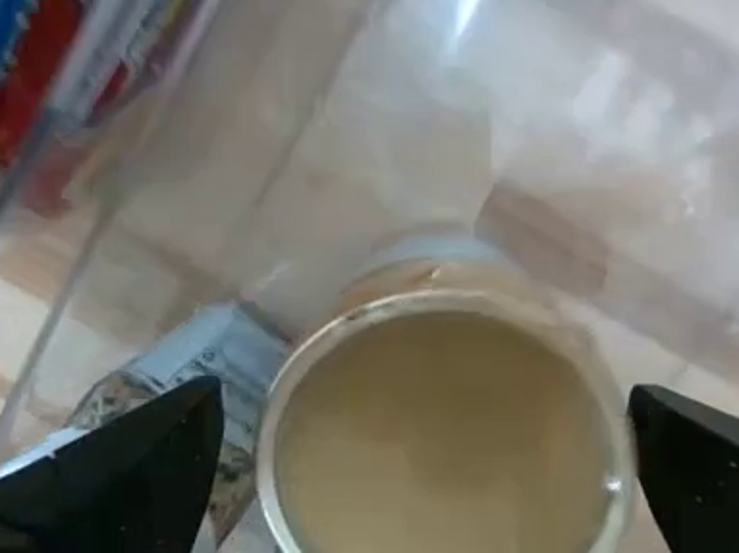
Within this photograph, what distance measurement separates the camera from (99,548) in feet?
0.218

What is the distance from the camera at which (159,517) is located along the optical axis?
0.264ft

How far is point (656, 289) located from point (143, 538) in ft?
0.565

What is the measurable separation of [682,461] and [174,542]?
73 millimetres

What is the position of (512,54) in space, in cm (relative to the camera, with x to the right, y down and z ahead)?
(4.2, -6.6, 18.8)

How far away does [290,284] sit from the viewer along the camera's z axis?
209 millimetres

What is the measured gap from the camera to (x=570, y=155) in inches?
7.56

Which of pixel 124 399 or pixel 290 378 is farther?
pixel 124 399

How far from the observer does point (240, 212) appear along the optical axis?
20.6 cm

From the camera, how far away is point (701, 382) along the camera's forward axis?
20.2 cm

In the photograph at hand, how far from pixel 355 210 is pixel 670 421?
12.8 centimetres

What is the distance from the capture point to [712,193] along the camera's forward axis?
19.0 centimetres

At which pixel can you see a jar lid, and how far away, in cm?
(440,457), 10.0 cm

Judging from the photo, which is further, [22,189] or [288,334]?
[288,334]

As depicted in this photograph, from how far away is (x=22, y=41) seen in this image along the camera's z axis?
108 mm

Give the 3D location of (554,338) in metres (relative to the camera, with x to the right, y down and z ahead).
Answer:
(0.028, 0.009, 0.094)
